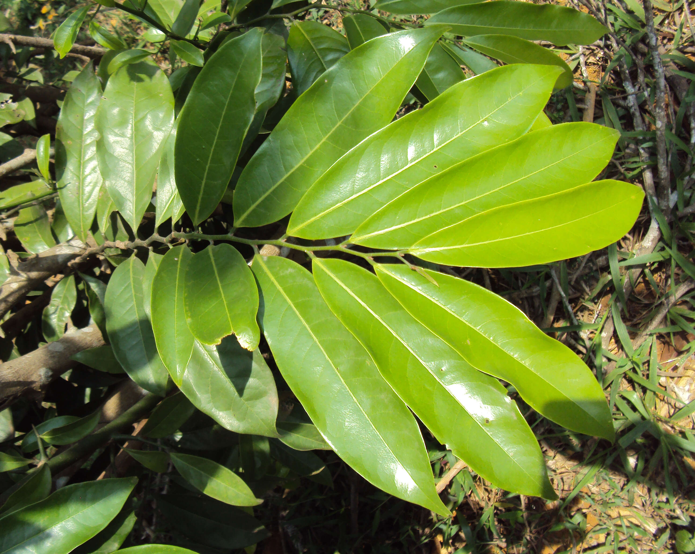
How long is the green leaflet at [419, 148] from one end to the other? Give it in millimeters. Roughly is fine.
146
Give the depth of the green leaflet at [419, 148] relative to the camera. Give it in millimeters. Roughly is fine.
239
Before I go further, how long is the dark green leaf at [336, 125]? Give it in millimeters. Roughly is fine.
142
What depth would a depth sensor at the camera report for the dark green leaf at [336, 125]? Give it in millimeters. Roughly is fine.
256
